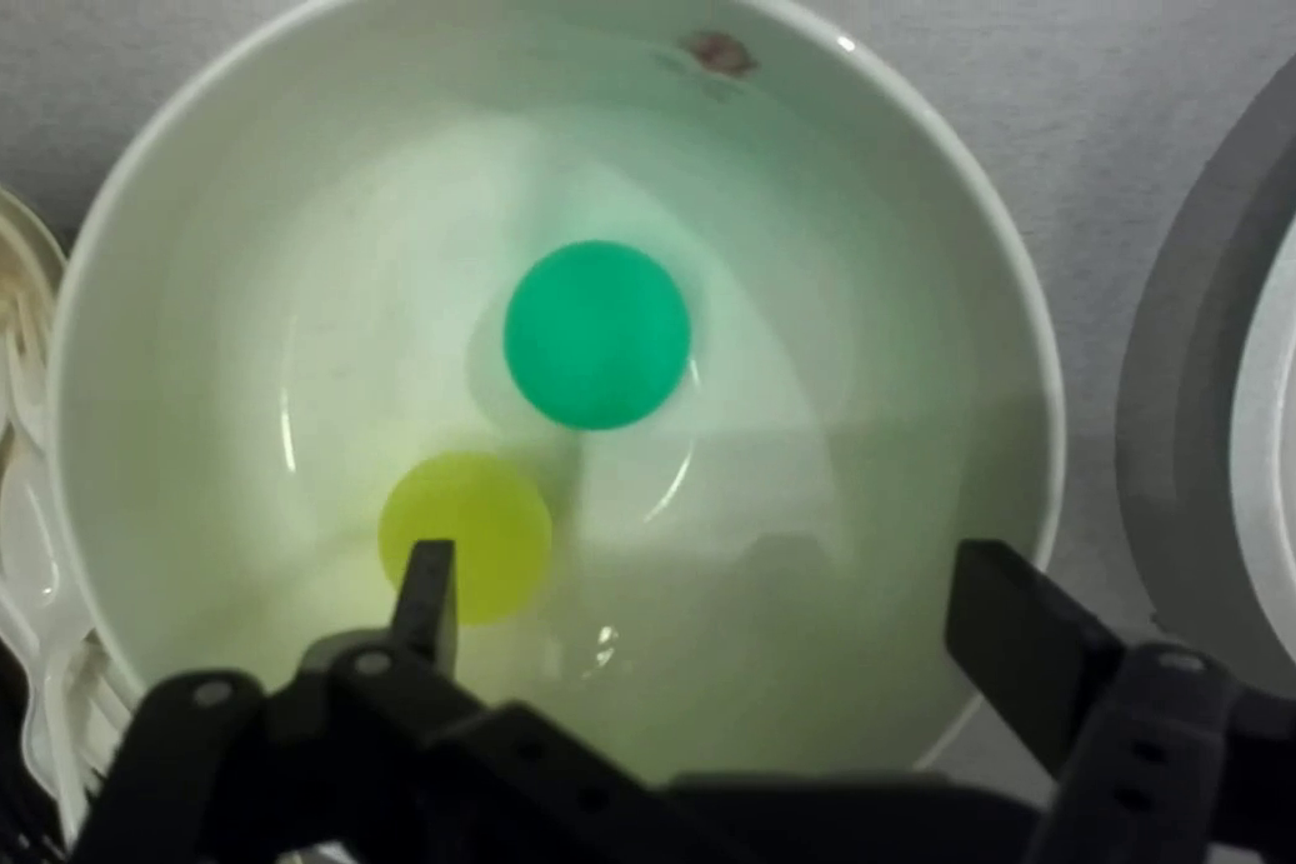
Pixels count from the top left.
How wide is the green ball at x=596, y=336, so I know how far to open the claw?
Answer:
~4.2 centimetres
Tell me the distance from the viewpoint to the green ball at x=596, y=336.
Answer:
~20.4 centimetres
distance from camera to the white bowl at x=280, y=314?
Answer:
~21.0 centimetres
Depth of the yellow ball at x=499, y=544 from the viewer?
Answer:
~21.6 centimetres
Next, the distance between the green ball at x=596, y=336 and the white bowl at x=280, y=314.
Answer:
~7.3 centimetres
